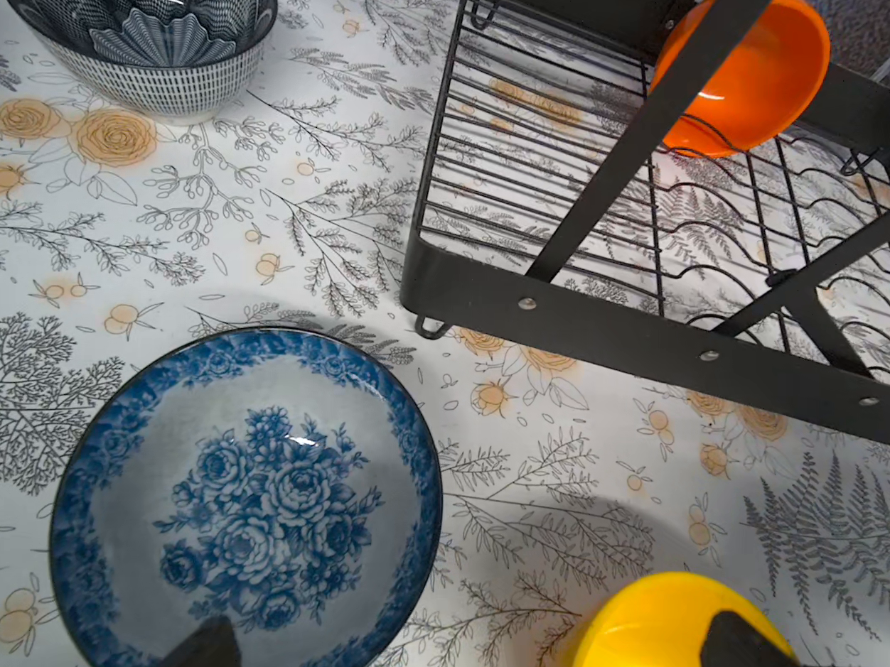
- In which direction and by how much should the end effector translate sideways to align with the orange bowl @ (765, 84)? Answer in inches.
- Close to 8.4 in right.
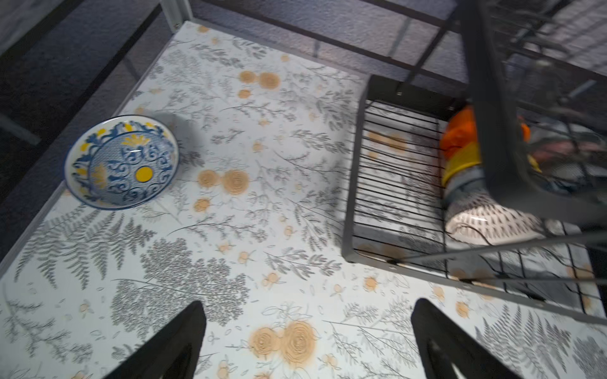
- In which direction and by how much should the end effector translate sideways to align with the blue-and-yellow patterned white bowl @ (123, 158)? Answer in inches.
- Close to 10.0 in left.
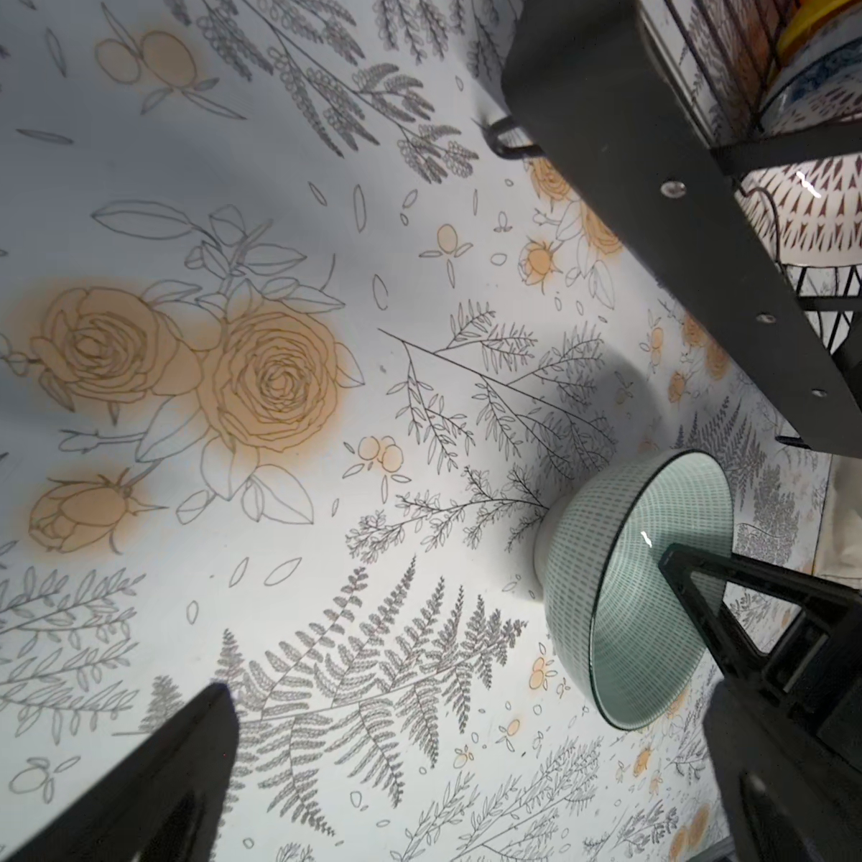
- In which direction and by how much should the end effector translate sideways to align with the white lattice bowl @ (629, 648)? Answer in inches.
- Close to 3.2 in right.
